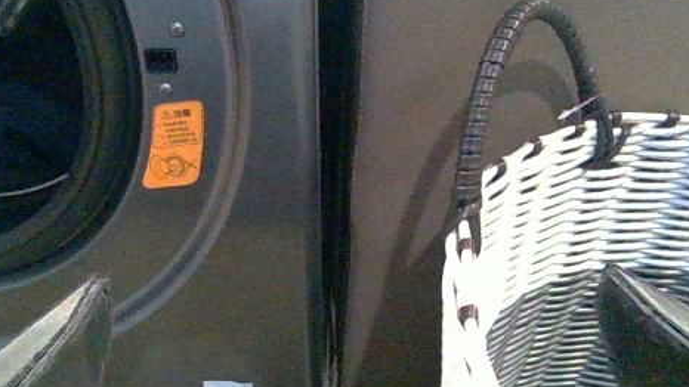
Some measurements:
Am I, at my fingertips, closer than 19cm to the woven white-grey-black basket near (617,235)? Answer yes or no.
no
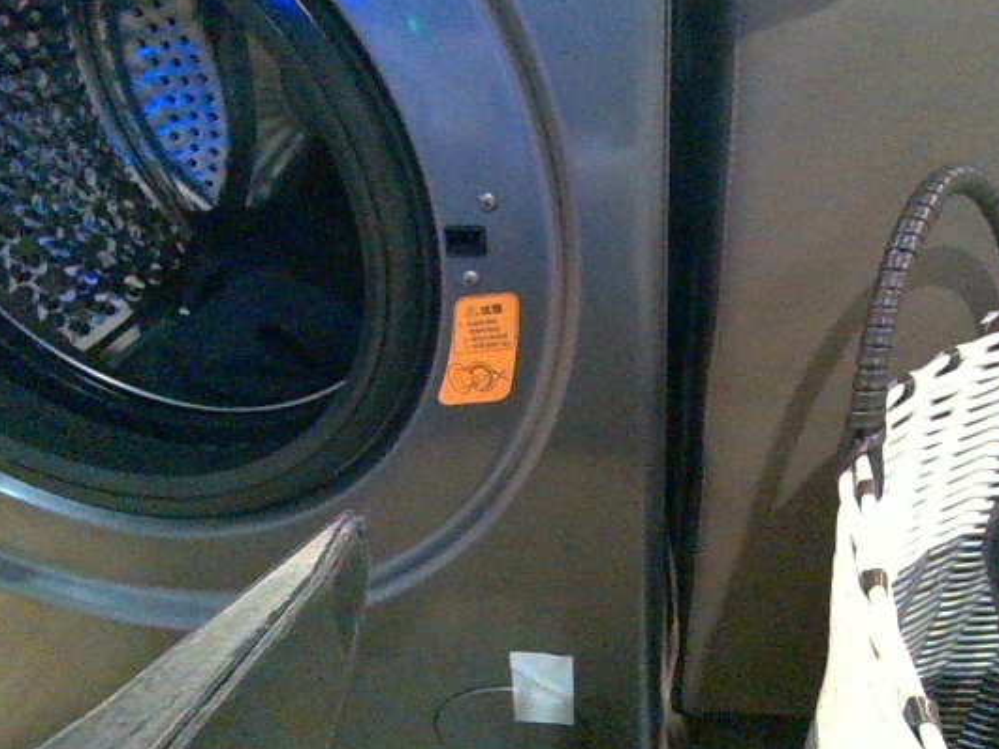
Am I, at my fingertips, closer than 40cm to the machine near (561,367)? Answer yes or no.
yes
